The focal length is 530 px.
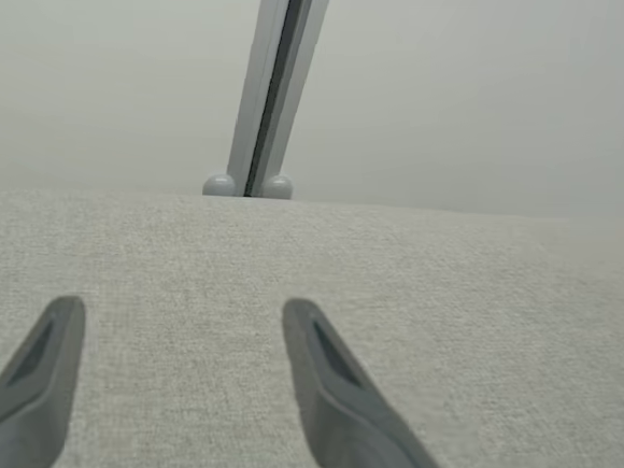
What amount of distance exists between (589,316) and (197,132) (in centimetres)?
43.4

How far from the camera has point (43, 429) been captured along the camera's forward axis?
0.071 metres

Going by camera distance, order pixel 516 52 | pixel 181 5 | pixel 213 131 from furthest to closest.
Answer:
1. pixel 516 52
2. pixel 213 131
3. pixel 181 5

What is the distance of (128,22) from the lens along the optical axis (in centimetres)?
50.9

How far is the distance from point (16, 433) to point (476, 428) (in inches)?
7.12

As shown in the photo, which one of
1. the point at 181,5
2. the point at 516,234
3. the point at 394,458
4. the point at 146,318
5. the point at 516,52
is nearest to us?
the point at 394,458

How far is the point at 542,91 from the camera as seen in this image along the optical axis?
73.7 cm

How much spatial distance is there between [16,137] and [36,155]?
28 millimetres

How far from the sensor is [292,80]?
617mm

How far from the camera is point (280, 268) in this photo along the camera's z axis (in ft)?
0.893

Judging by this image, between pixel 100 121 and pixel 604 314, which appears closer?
pixel 604 314

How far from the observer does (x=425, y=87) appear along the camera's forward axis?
677 mm

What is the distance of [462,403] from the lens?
217mm

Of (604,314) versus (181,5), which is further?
(181,5)

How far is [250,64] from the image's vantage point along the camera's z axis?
58.2 centimetres

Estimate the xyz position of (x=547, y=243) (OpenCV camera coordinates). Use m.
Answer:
(0.155, 0.008, 0.388)

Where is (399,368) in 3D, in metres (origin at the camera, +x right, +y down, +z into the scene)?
(0.036, 0.056, 0.225)

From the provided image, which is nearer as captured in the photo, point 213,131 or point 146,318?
point 146,318

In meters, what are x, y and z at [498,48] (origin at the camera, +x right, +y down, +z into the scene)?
(0.213, -0.215, 0.681)

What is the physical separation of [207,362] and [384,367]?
7.5 centimetres

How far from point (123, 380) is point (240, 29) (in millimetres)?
464

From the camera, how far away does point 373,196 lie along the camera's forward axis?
73.8 centimetres

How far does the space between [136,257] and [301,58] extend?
16.48 inches
